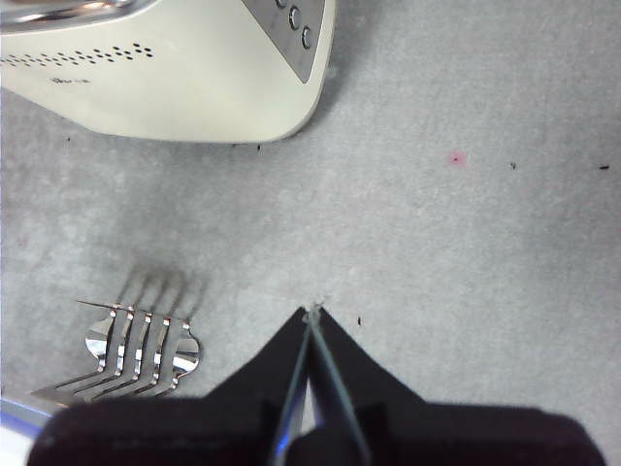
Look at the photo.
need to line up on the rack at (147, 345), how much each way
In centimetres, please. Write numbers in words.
Left: fourteen centimetres, then down: fifteen centimetres
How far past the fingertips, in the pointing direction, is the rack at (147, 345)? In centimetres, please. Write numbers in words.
Nineteen centimetres
